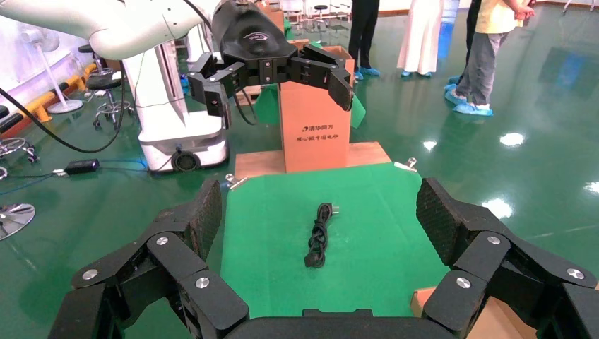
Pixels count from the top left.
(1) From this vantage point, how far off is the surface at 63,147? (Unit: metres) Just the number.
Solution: 2.70
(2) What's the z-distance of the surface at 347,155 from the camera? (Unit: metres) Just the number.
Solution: 2.25
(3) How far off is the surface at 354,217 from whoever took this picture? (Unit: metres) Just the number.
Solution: 0.82
